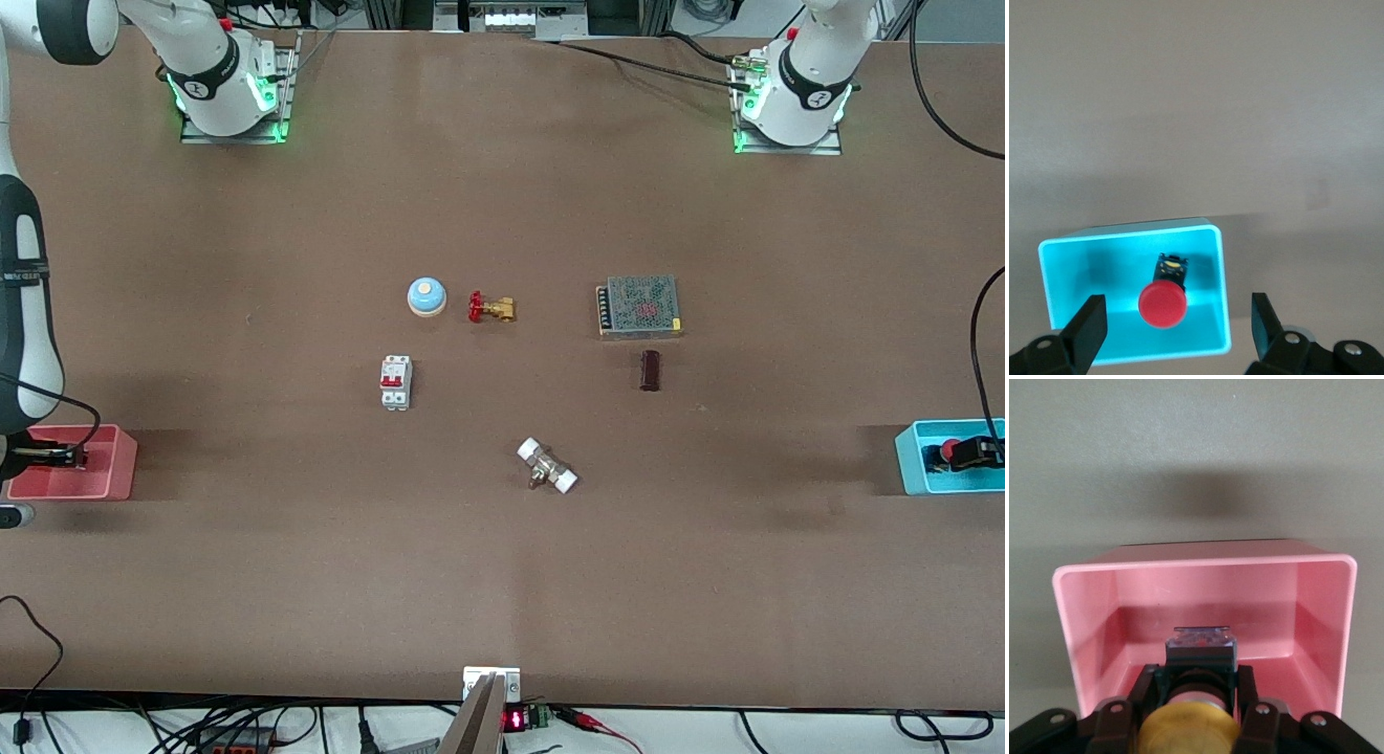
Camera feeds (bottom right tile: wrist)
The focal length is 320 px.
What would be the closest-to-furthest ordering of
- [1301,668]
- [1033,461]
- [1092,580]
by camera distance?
1. [1092,580]
2. [1033,461]
3. [1301,668]

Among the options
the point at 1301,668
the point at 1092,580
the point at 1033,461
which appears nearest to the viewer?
the point at 1092,580

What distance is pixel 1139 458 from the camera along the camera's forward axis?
0.676 feet

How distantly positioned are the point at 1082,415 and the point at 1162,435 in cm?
5.0

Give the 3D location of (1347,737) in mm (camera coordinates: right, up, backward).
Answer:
(47, -54, -95)

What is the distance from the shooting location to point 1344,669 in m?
0.168

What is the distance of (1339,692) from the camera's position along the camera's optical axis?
173 mm

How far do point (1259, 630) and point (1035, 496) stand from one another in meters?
0.181

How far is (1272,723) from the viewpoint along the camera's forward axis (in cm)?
10.6

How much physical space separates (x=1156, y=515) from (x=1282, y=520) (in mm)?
86

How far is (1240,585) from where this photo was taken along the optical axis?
0.228 metres

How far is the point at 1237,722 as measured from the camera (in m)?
0.128

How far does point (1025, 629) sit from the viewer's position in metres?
0.240

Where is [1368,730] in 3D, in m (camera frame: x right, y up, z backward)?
(0.152, -0.145, -0.265)

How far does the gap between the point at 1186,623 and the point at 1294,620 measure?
0.082 metres

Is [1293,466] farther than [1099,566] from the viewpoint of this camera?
Yes

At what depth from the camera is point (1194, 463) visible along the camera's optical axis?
0.676 feet

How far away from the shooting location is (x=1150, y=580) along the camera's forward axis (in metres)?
0.227

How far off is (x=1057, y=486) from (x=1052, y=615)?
0.092 meters

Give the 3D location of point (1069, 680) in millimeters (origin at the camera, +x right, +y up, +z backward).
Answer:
(-98, -88, -251)

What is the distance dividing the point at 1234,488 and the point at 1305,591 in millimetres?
85

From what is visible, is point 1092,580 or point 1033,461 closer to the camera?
point 1092,580

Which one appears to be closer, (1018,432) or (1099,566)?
(1099,566)
